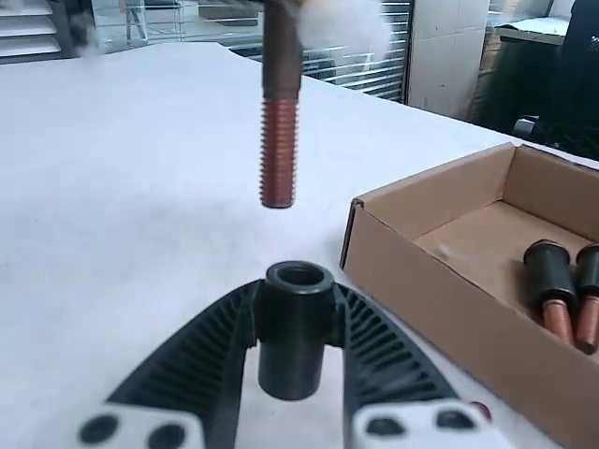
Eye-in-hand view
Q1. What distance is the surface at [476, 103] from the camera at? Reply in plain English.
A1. The distance from the camera to the surface at [476, 103] comes out to 126.8 cm.

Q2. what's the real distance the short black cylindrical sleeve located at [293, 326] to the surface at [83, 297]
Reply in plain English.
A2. The vector from the short black cylindrical sleeve located at [293, 326] to the surface at [83, 297] has a length of 12.0 cm.

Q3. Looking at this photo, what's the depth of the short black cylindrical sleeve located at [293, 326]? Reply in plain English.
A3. The picture puts the short black cylindrical sleeve located at [293, 326] at a depth of 11.4 cm.

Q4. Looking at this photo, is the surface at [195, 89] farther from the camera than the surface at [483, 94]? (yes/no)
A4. No.

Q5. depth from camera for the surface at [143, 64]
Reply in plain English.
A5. Seen from the camera, the surface at [143, 64] lies at a depth of 49.3 cm.

